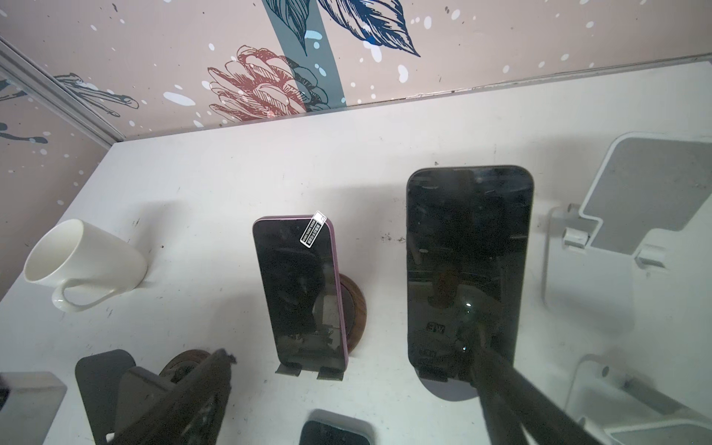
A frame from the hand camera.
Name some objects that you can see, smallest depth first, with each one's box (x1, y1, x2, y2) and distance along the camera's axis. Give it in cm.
black smartphone: [406, 166, 534, 392]; 15.6 cm
black smartphone: [253, 215, 348, 375]; 20.9 cm
round wooden phone stand: [340, 274, 367, 353]; 28.5 cm
white mug: [23, 219, 148, 312]; 30.5 cm

